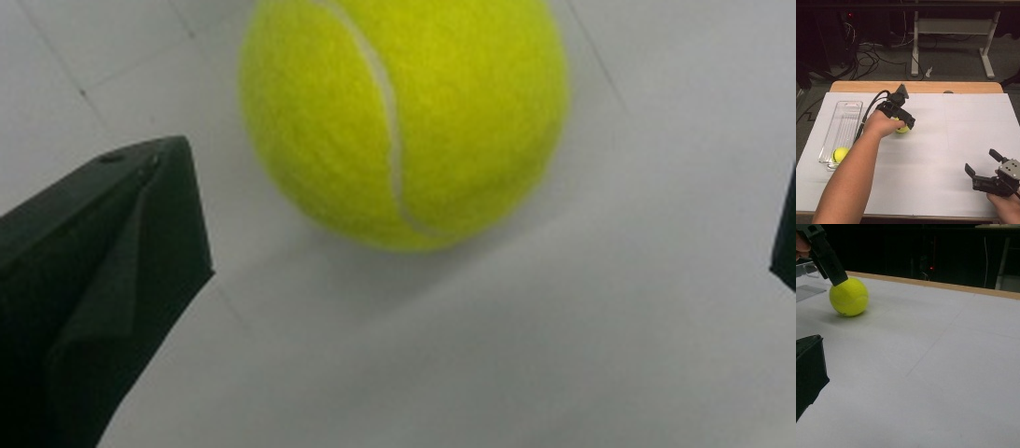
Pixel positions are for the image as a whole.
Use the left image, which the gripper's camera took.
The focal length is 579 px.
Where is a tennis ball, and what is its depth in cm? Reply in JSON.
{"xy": [403, 80], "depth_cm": 9.1}
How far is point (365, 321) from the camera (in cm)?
15.9
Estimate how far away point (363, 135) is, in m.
0.092
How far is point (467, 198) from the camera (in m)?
0.102
